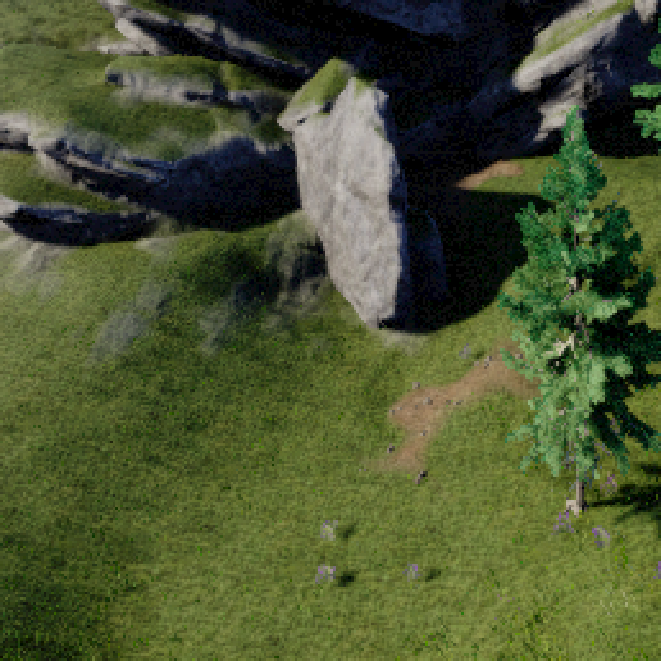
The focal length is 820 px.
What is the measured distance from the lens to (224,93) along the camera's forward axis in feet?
118

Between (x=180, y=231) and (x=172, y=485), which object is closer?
(x=172, y=485)

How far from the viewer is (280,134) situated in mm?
35626

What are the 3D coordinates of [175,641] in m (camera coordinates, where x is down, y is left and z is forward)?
(7.66, 3.65, 23.88)

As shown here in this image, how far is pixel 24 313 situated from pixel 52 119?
8308mm

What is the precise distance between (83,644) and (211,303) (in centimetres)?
1253

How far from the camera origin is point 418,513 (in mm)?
24768

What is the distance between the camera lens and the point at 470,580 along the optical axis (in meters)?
22.1

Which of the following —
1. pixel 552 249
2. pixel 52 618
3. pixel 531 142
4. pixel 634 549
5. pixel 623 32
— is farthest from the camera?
pixel 531 142

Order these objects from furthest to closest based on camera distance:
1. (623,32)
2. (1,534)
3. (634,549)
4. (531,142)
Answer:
(531,142) > (623,32) > (1,534) > (634,549)

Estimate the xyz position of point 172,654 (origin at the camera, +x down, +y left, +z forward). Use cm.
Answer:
(785, 365, 2354)

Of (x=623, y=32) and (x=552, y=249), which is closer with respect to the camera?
(x=552, y=249)

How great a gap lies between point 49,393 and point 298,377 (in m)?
8.16

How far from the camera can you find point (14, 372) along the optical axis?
31313 mm

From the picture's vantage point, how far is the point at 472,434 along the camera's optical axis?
26059 mm

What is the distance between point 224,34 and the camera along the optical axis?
36056mm

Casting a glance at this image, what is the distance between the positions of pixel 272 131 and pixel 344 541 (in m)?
18.3

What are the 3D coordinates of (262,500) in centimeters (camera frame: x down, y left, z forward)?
(493, 180, 2712)

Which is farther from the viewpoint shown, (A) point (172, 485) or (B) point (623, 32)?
(B) point (623, 32)

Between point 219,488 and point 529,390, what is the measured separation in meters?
10.2

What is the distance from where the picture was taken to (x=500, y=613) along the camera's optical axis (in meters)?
20.7

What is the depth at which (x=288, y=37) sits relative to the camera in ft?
119

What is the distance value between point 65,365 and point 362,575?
1363cm
